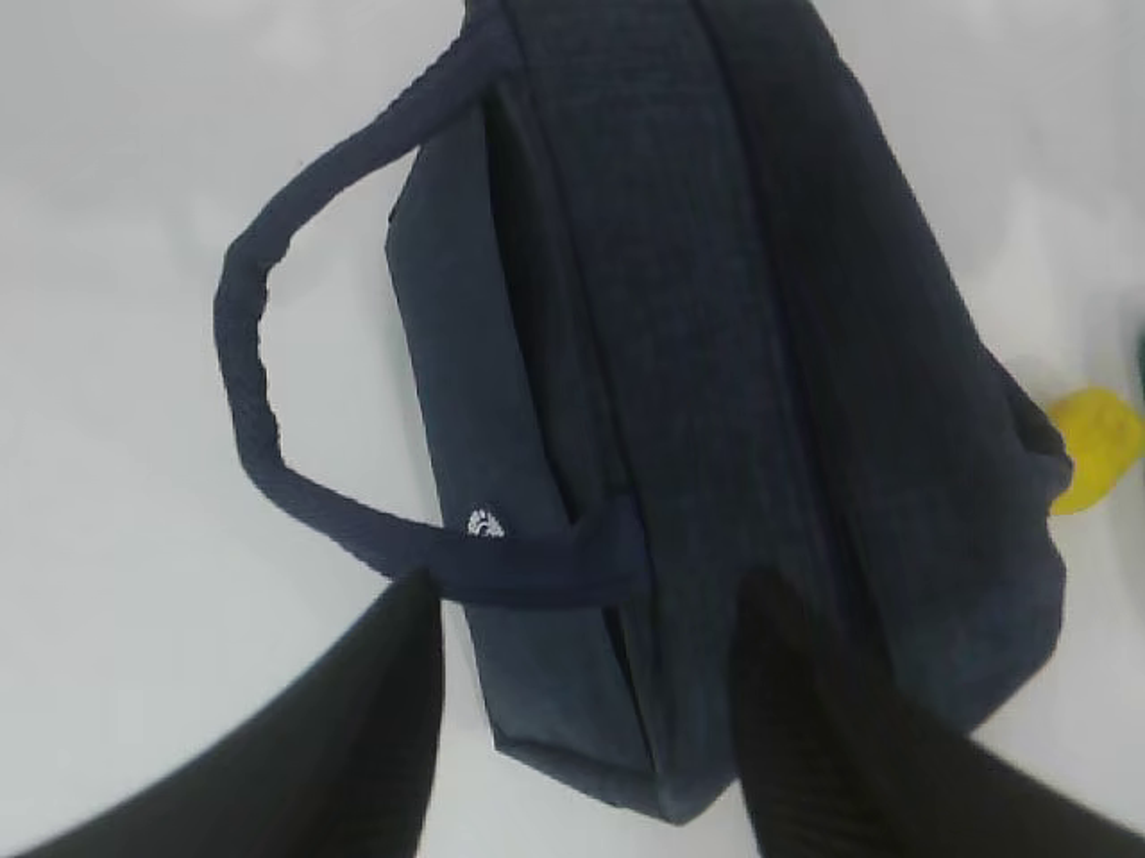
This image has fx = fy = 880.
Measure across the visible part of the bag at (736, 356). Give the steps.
Real span ≈ 15.9 cm
Endpoints: (369, 565), (935, 243)
Span in pixels = sqrt((935 - 369)^2 + (565 - 243)^2) = 651 px
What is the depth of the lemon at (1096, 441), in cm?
41.7
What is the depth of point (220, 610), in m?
0.321
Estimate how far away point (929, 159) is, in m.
0.463
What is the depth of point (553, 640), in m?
0.252
